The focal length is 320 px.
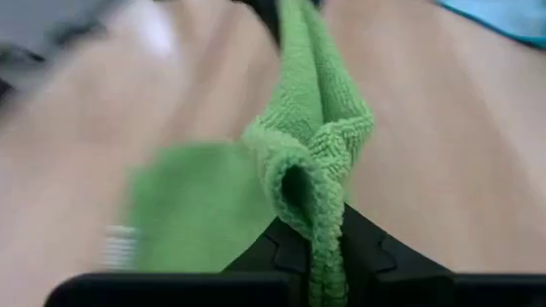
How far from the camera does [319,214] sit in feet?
0.265

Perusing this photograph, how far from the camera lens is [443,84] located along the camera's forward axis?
268 millimetres

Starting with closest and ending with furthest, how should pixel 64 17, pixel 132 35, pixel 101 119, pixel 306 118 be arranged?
pixel 306 118, pixel 101 119, pixel 132 35, pixel 64 17

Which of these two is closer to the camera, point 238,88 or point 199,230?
point 199,230

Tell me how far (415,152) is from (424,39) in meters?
0.166

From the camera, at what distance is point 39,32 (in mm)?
421

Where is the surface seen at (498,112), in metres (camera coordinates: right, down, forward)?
(0.173, -0.031, 0.238)

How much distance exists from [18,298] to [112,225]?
56 mm

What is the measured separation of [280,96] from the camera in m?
0.117

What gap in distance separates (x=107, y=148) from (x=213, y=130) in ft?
0.275

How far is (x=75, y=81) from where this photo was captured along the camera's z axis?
0.324 meters

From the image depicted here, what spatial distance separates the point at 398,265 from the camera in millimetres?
60

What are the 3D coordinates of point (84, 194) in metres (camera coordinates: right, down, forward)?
(-0.129, 0.028, 0.219)

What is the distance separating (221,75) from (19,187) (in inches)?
7.20

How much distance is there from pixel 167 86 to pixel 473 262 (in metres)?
0.275

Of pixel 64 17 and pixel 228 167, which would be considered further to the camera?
pixel 64 17

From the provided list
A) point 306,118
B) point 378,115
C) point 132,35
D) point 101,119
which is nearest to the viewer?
point 306,118

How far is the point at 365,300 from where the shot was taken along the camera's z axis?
61 millimetres

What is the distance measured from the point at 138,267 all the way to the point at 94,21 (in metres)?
0.378

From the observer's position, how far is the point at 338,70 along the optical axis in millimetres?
129

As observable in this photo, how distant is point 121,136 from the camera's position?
0.848 ft

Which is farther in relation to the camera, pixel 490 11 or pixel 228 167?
pixel 490 11

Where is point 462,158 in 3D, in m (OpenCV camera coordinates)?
(0.128, 0.004, 0.211)
